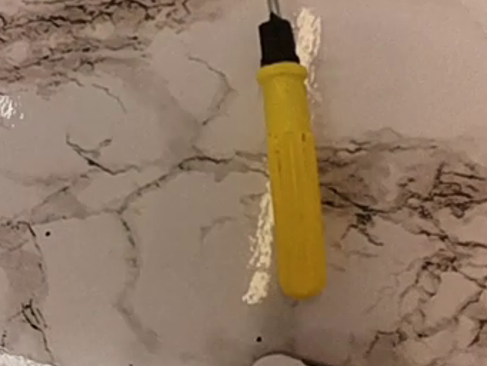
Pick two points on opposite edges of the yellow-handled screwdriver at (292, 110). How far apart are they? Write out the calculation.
Actual span: about 1.5 cm
Opposite edges: (265, 114), (308, 109)
Apparent span = sqrt((308 - 265)^2 + (114 - 109)^2) = 43 px
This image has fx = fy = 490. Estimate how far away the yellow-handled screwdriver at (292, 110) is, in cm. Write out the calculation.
Distance from the camera = focal length * actual span / apparent span = 490 * 1.5 / 43 = 17.1 cm
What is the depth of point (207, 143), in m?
0.19
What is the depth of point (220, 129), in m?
0.19
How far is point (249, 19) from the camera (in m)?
0.19
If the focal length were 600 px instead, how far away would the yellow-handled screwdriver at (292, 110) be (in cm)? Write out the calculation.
Distance from the camera = focal length * actual span / apparent span = 600 * 1.5 / 43 = 20.9 cm
